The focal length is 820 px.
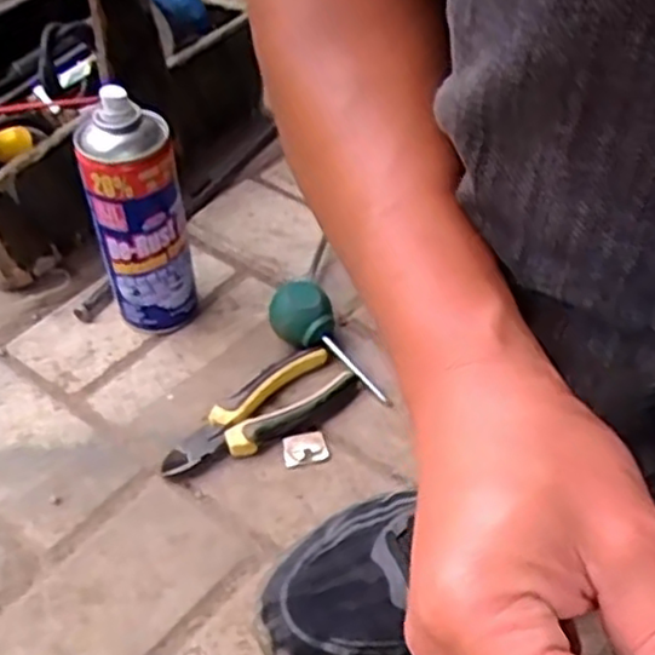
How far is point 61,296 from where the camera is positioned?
0.675 meters

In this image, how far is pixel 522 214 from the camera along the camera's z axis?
0.250m

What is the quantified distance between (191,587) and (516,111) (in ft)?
1.193

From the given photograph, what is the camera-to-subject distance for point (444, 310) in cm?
25.5

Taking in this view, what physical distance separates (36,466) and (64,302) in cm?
17.1

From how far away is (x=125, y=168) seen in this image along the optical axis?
547 millimetres

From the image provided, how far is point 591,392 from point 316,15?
0.174 m

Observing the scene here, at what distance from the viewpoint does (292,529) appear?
20.44 inches

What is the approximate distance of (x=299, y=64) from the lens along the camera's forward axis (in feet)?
1.019

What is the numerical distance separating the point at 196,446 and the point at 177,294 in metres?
0.132

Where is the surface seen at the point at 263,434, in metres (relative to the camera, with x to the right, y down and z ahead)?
(-0.045, 0.076, 0.559)

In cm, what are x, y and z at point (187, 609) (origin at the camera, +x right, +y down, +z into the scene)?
(-8.6, 17.3, 47.5)

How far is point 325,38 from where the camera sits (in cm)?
31.1

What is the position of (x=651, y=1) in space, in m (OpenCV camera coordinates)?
(0.068, -0.067, 0.188)

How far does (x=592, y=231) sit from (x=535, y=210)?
17 mm

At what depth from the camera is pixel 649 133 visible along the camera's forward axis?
0.710 feet

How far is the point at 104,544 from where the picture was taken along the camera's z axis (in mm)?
505
